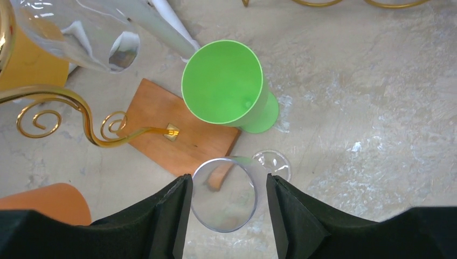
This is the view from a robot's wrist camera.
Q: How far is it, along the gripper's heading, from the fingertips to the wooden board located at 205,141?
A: roughly 17.1 centimeters
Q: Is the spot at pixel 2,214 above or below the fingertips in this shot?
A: below
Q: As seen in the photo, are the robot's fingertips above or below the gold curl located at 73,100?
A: below
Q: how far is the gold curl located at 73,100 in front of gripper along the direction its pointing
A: roughly 9.2 centimeters
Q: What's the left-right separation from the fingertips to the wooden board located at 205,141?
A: left: 4.3 centimeters
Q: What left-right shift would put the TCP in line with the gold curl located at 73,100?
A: left: 15.0 centimeters
